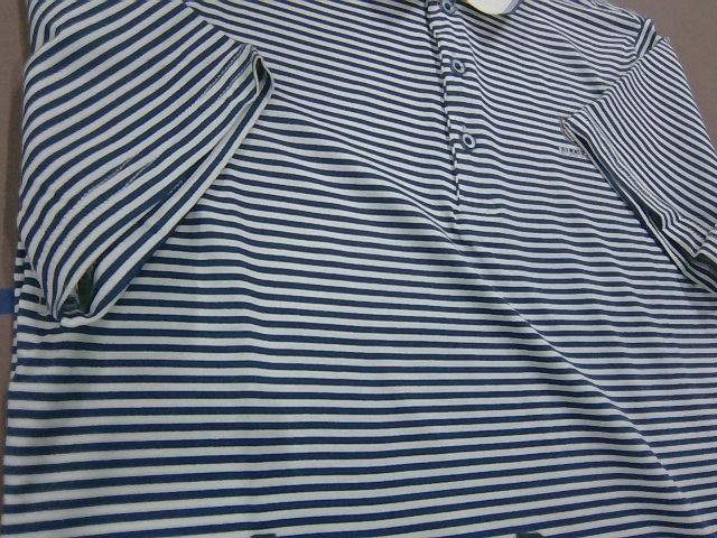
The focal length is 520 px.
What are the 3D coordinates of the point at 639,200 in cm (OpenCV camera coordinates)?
(18.9, -4.9, 35.1)

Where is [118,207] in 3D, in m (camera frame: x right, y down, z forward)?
(-0.095, -0.025, 0.206)

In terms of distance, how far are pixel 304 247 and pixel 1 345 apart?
0.126m

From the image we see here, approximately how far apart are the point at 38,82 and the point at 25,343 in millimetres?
108

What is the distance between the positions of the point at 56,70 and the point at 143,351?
0.126 metres

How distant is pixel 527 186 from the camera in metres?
0.317

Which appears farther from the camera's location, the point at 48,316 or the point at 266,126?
the point at 266,126

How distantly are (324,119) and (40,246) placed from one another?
0.146 meters

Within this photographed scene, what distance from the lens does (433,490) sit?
9.11 inches

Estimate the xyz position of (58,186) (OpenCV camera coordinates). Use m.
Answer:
(-0.116, -0.033, 0.200)

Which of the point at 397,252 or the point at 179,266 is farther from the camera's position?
the point at 397,252

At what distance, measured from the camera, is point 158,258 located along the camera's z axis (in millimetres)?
220

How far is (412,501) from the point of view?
22.6cm

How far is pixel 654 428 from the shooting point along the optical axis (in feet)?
0.964

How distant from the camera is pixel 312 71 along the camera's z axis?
282 millimetres

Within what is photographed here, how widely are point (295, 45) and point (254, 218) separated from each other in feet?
0.351

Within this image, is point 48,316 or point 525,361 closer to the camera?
point 48,316

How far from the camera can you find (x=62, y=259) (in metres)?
0.189

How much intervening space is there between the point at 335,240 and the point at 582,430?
16.3 centimetres

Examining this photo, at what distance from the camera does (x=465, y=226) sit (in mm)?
286

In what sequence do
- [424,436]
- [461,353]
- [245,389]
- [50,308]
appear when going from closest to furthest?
1. [50,308]
2. [245,389]
3. [424,436]
4. [461,353]

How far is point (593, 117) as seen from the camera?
0.363 metres

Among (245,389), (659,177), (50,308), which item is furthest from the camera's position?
(659,177)
